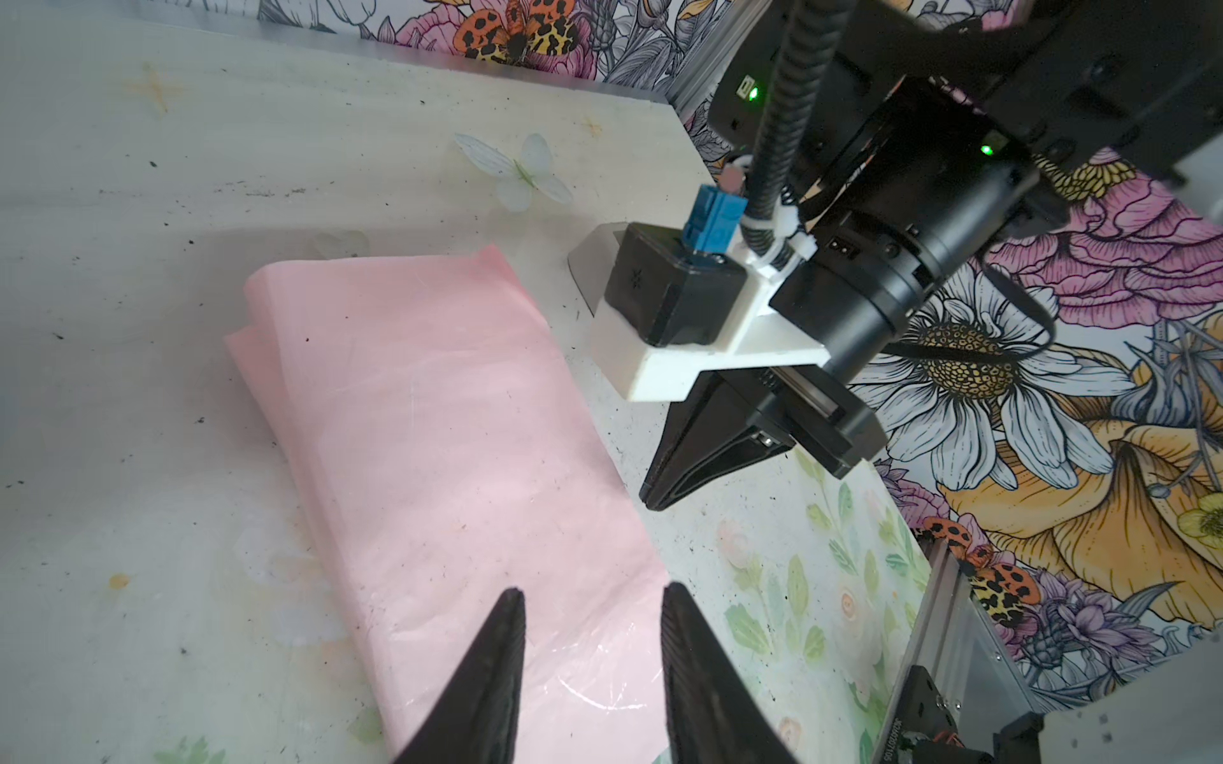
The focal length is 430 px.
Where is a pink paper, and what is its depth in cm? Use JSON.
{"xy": [401, 361], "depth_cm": 20.3}
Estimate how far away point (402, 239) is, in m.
0.320
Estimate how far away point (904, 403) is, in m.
0.599
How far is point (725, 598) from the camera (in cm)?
35.9
